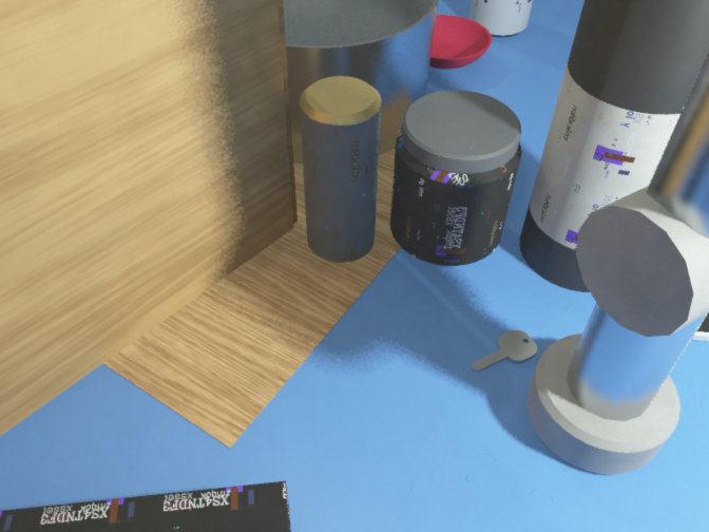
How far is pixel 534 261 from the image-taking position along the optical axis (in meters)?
0.508

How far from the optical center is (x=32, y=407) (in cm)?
41.9

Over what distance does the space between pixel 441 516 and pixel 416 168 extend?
222 mm

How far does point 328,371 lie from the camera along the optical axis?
1.470ft

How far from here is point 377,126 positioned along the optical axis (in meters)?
0.436

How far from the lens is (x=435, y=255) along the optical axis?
50.0 cm

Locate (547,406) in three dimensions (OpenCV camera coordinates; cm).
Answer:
(11.3, 8.3, 39.6)

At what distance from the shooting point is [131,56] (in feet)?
1.129

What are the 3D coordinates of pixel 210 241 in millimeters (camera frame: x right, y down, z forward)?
(-101, -17, 469)

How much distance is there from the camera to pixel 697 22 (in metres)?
0.345

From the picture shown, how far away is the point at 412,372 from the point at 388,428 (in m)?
0.045

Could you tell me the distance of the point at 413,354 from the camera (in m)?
0.459

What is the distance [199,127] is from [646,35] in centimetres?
25.5

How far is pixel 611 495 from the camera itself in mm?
393

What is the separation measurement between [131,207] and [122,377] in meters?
0.120

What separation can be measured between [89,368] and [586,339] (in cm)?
31.2

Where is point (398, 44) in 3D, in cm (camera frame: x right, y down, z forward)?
(3.5, -17.5, 53.2)
